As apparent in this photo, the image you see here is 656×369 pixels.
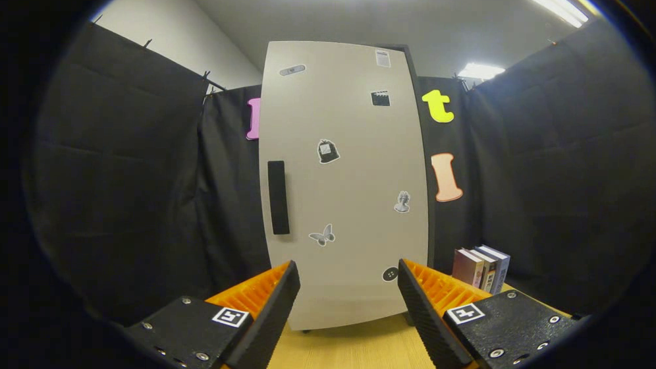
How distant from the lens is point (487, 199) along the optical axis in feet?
3.29

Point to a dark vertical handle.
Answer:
(278, 196)

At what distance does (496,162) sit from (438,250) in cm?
68.1

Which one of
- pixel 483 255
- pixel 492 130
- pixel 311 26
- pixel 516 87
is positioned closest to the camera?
pixel 483 255

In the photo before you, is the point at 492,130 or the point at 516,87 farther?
the point at 492,130

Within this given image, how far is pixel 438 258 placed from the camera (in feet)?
3.40

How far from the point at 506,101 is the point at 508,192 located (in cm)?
61.0

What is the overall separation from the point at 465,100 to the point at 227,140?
64.17 inches

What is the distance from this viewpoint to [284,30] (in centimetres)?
177.6

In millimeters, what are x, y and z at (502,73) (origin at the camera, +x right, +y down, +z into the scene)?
(1029, -759, 800)

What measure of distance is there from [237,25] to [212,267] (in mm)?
2529

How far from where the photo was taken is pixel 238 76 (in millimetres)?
2009

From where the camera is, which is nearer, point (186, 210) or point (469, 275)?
point (469, 275)

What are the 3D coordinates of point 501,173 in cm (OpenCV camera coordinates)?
(97.6, -5.5, 93.4)

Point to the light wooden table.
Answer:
[352,362]

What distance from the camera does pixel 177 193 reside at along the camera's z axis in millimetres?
933

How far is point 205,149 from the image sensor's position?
1.08 m

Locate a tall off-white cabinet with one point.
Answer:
(345, 184)

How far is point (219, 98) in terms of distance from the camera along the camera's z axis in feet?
4.08

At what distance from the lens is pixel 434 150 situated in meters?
1.16
